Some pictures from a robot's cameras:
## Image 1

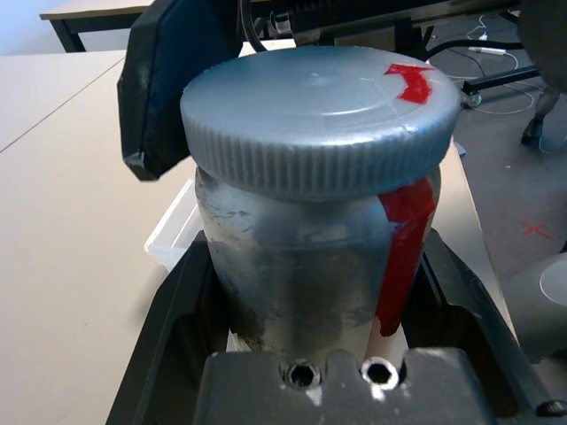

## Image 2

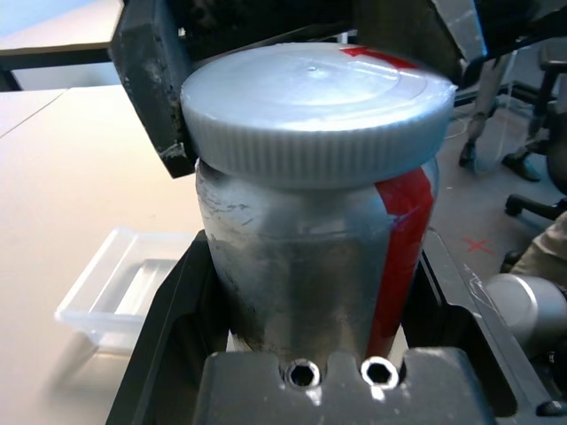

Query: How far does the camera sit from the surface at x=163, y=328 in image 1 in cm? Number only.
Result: 8.1
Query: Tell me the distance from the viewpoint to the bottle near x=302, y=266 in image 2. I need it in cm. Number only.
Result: 7.8
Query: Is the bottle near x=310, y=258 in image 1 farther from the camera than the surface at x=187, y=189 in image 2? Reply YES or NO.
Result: NO
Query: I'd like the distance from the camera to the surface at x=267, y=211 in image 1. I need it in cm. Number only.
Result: 7.0
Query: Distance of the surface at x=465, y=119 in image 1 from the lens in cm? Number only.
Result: 162.8
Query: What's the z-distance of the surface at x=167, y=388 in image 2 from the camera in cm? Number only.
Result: 7.6
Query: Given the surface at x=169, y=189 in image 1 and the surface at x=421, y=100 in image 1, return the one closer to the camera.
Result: surface at x=421, y=100 in image 1
